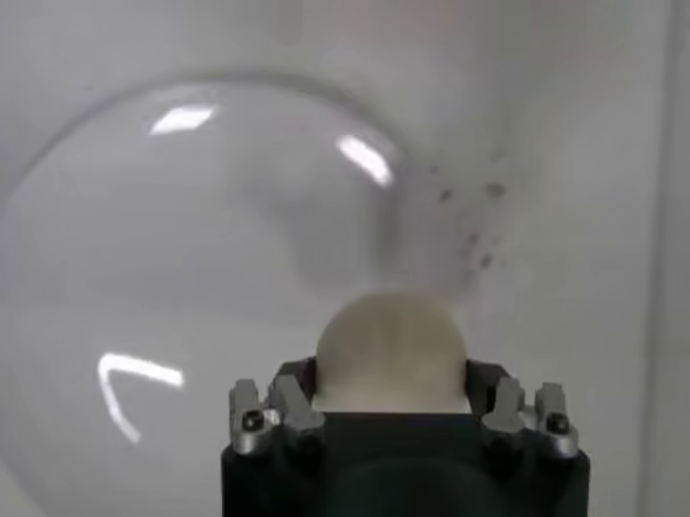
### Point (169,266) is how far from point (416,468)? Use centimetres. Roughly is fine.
24

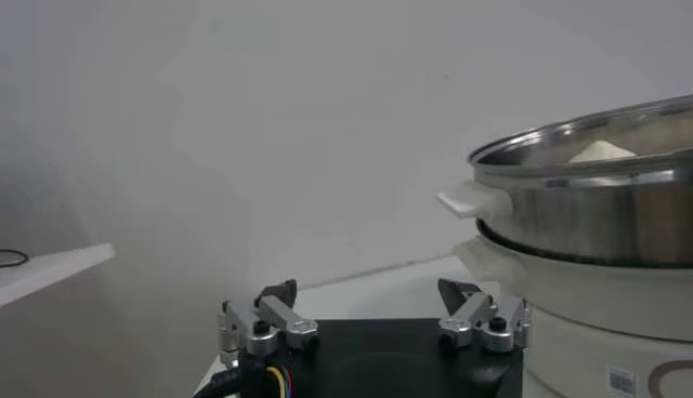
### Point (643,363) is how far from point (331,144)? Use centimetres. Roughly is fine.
52

